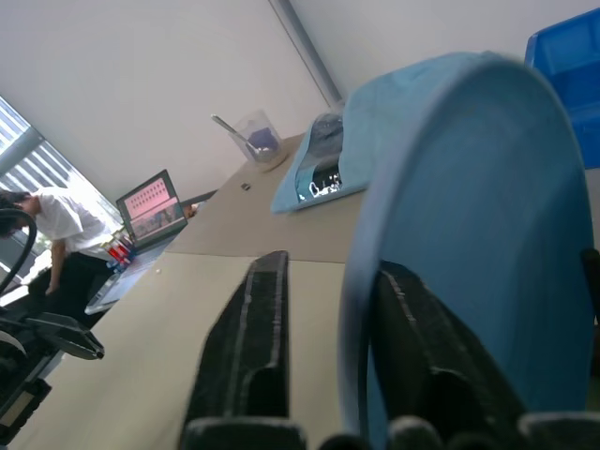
How much more remote from the camera is the laptop at <151, 202> than the spot at pixel <535, 48> in metres? 0.846
How much more remote from the camera is the spot at pixel <133, 209> than the spot at pixel <370, 369> in metres? 1.255
How much more remote from the camera is the spot at pixel <329, 123> than the spot at pixel <346, 360> in metres? 0.558
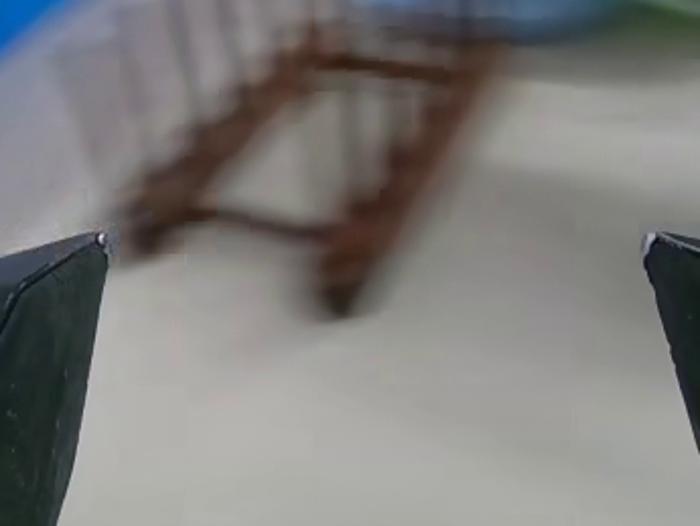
How much more remote from the camera is the spot at pixel <386, 327> than the spot at pixel <15, 405> in metres? 0.241
How much more remote from the camera is the spot at pixel <254, 143> than the spot at pixel <76, 254> in metres? 0.327
How much more remote from the camera is the spot at pixel <380, 41> than the spot at pixel <388, 218> in metres? 0.132
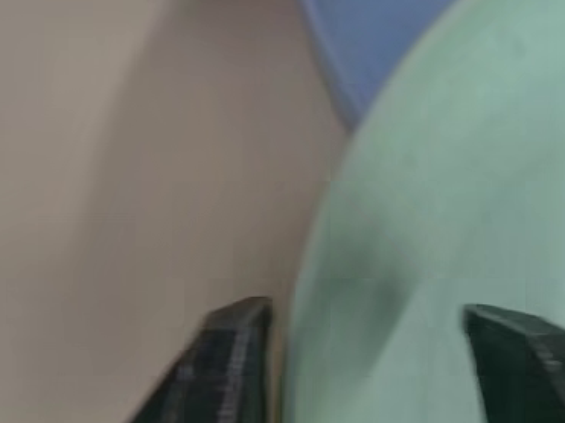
How much more remote from the camera is the spot at pixel <171, 46> than the spot at pixel <401, 385> in metres? 0.055
